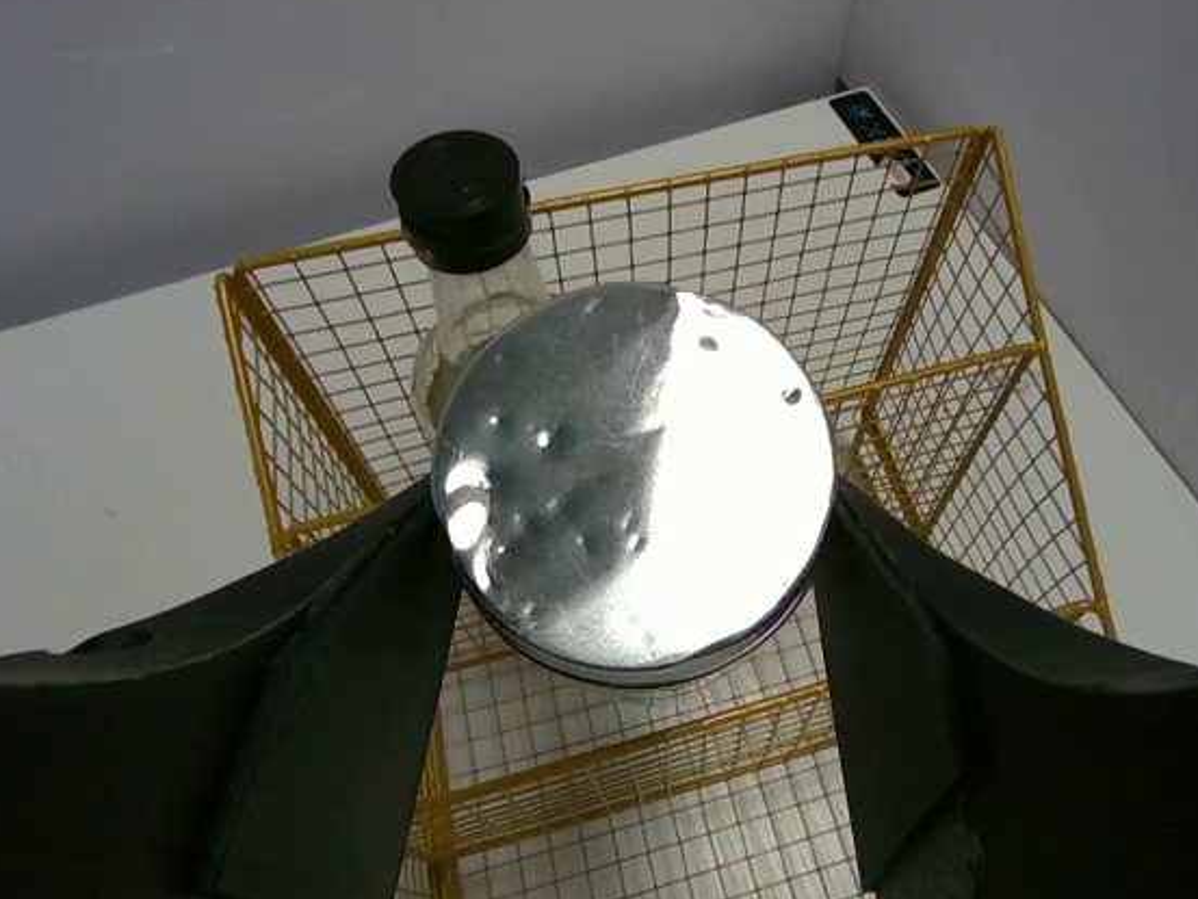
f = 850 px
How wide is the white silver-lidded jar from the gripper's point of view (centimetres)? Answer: 5.6
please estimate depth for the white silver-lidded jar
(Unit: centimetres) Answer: 12.0
